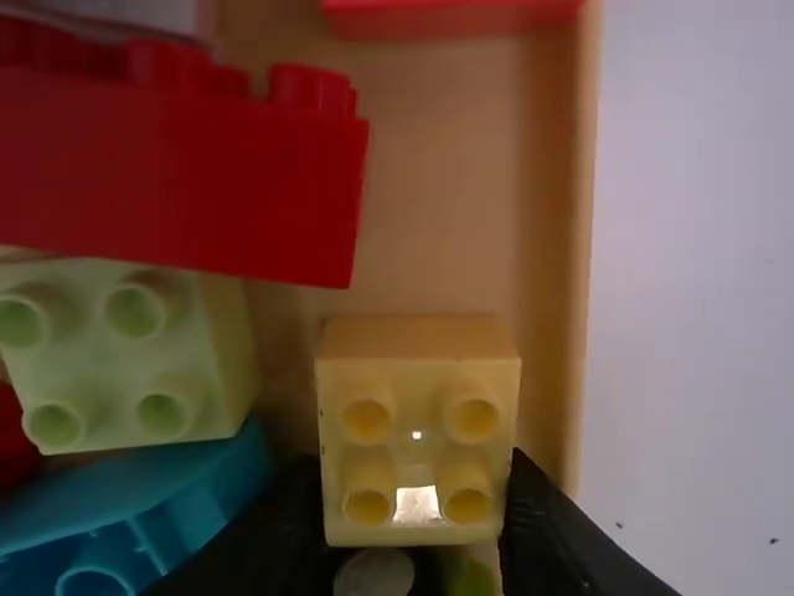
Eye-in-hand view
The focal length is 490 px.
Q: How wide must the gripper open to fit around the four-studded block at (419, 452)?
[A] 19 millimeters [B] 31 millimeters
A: B
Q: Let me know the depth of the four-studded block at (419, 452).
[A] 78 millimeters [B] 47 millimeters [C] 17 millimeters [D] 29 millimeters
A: A
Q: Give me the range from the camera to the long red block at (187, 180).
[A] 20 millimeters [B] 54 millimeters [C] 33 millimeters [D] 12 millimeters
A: B
